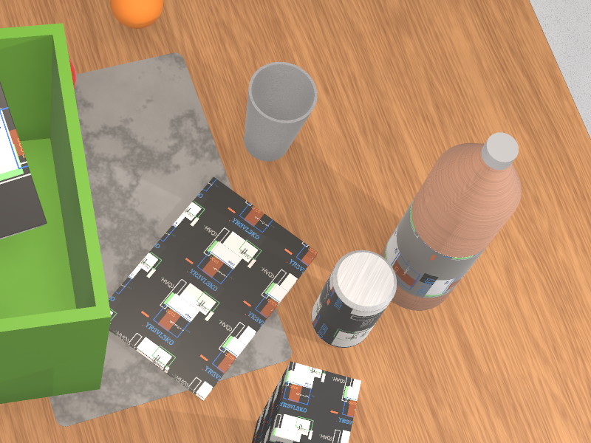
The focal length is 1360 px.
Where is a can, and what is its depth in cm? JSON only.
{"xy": [353, 298], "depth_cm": 134.1}
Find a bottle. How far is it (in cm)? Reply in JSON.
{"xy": [453, 220], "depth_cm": 127.6}
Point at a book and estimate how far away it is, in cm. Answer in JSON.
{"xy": [207, 287], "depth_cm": 143.9}
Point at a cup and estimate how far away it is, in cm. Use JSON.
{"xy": [278, 101], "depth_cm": 150.4}
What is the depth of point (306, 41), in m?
1.596
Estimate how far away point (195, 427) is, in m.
1.387
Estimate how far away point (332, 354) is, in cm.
144.5
